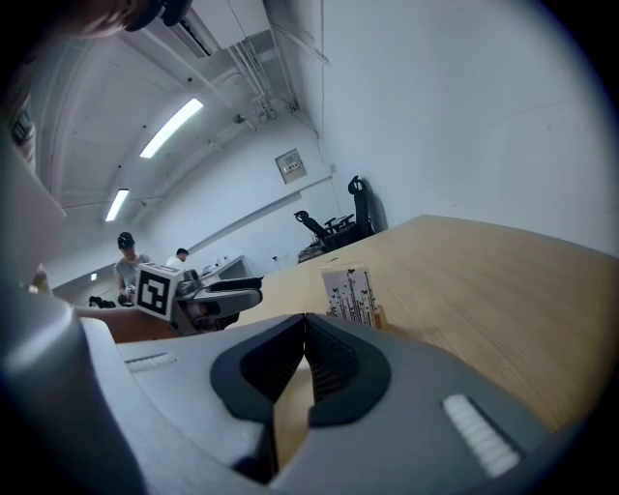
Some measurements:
The point at (191, 131) lies at roughly 1.80 metres from the camera.
The point at (174, 241) appears at a camera distance of 3.21 metres.
The distance from the camera to the point at (408, 277) is 0.31 metres.
The point at (224, 262) is at a depth of 3.27 metres.
The 3D distance between the point at (224, 262) and the point at (408, 277) comes to 3.74 metres.
Looking at the point at (249, 169) and the point at (417, 132), the camera sits closer to the point at (417, 132).
Looking through the camera, the point at (259, 146) is about 2.46 metres away.
